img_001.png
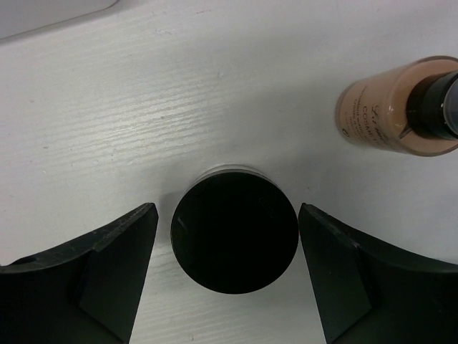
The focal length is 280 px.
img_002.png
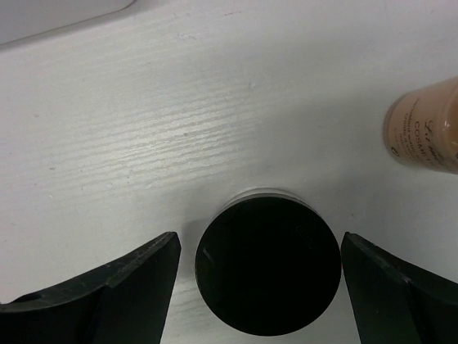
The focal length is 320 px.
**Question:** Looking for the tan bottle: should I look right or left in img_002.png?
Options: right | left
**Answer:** right

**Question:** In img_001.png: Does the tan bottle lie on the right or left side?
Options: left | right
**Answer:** right

